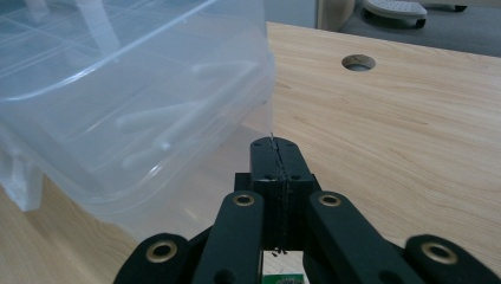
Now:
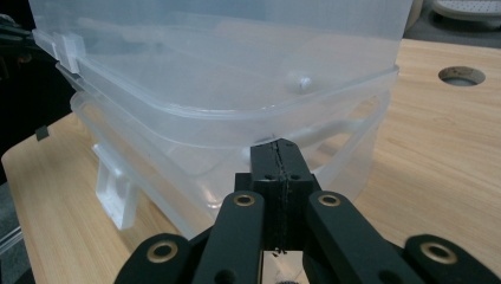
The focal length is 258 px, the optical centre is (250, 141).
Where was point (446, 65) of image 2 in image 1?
[348, 53]
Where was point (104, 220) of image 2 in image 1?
[16, 210]
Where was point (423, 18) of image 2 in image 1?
[356, 14]
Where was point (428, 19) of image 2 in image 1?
[360, 15]
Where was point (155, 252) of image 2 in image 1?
on the gripper
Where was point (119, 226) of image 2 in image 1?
[25, 207]
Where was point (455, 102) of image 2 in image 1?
[351, 84]
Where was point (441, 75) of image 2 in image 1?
[344, 62]
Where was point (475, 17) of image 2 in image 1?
[396, 15]
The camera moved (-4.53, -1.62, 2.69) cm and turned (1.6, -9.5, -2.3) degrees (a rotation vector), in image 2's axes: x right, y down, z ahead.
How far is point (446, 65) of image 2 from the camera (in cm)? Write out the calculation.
In image 1: (348, 53)
Lens distortion: small
Corrected for the turn = (348, 53) rotated by (-1.6, 9.5, 2.3) degrees = (403, 59)
Disparity in x = 403 − 446 = -43 px
Pixels from centre = 403 − 250 = 153 px
Depth = (focal length × move right − pixels from centre × move ahead) ÷ disparity = (258 × (-4.53) − 153 × 2.69) ÷ (-43) = (-1168.74 − 411.57) ÷ (-43) = -1580.31 ÷ (-43) = 36.8 cm
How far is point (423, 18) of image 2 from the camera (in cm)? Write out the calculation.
In image 1: (356, 14)
Lens distortion: small
Corrected for the turn = (356, 14) rotated by (-1.6, 9.5, 2.3) degrees = (414, 18)
Disparity in x = 414 − 423 = -9 px, too small to triangulate
Depth ≈ 164.8 cm
